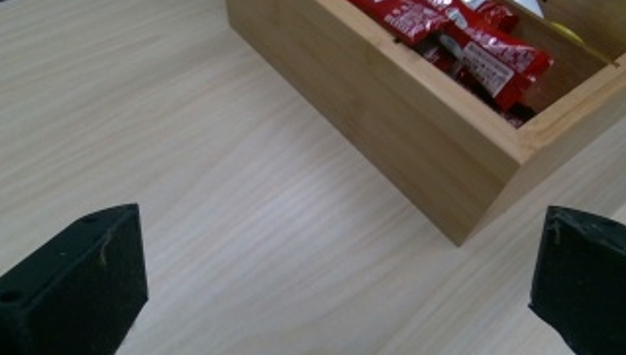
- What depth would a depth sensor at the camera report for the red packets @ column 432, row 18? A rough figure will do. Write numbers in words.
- Twenty centimetres
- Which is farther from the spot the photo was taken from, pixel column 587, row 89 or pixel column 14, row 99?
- Pixel column 14, row 99
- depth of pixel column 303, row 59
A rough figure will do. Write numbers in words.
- Twenty-six centimetres
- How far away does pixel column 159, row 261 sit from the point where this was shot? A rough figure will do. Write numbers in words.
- Twenty-one centimetres
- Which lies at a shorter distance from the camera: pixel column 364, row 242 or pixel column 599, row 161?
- Pixel column 364, row 242
